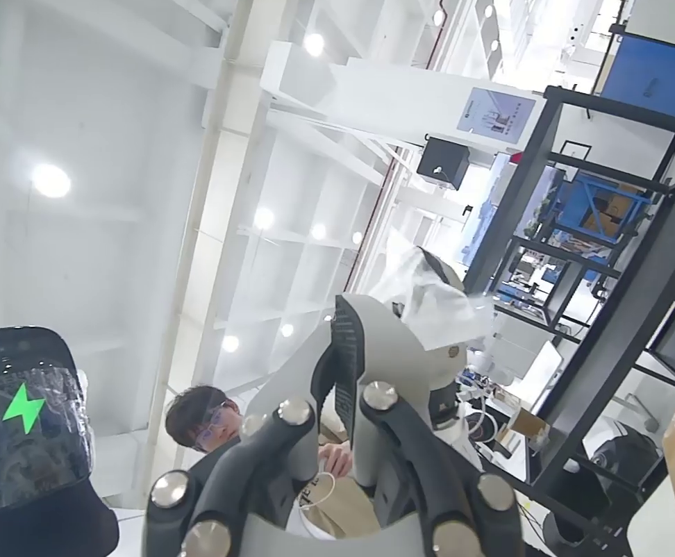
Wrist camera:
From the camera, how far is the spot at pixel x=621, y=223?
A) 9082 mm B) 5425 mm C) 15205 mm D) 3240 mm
D)
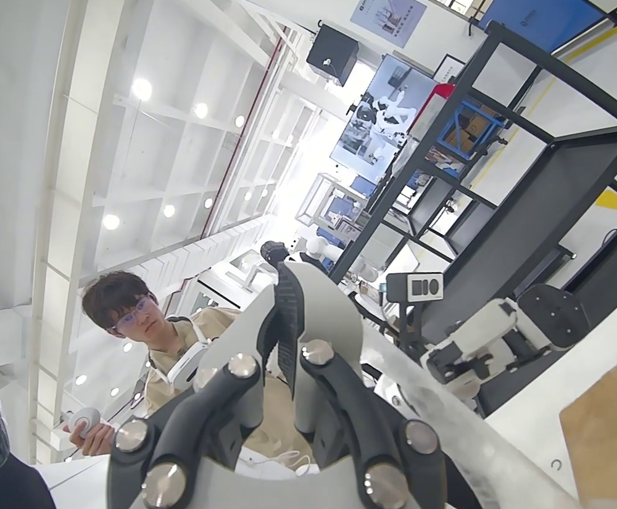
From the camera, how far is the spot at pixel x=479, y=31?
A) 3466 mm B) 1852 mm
A)
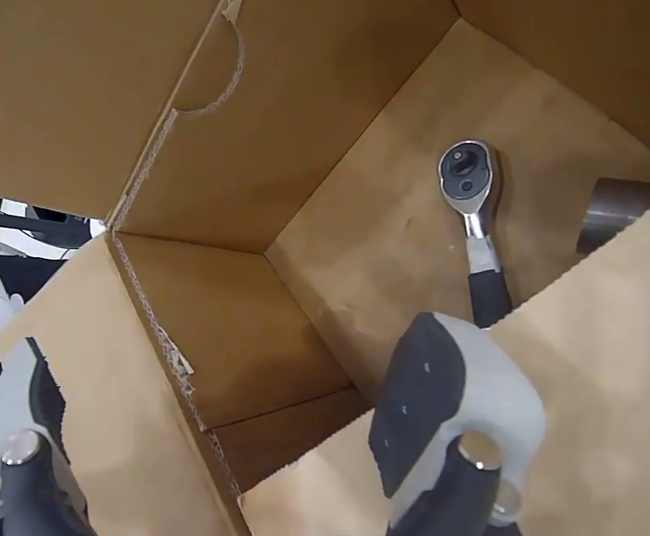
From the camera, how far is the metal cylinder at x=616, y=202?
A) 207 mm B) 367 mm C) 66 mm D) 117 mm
A)
